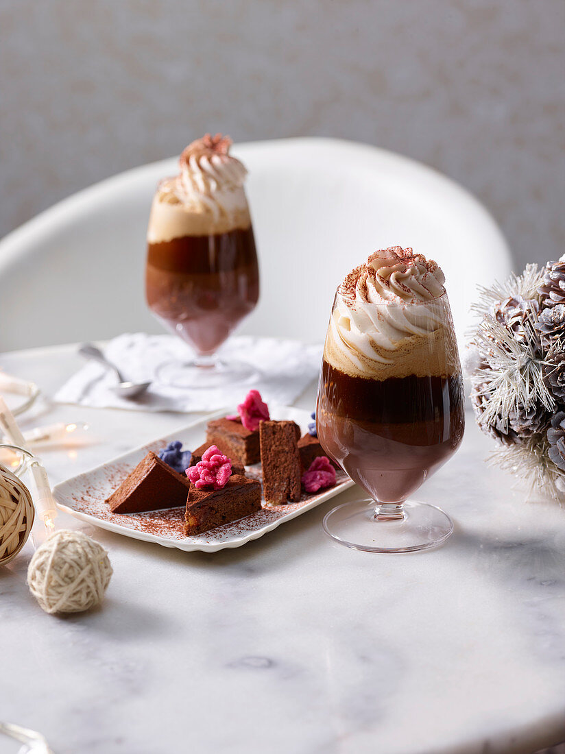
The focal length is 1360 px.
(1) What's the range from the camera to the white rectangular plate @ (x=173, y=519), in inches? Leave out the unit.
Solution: 31.6
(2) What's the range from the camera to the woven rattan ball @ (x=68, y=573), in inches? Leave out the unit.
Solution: 27.6
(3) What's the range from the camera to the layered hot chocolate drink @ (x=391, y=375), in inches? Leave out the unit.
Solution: 29.3
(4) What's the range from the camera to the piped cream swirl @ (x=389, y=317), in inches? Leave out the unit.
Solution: 28.9
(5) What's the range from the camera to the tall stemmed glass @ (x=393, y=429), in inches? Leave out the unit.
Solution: 29.6
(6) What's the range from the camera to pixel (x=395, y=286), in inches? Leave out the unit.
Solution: 29.0
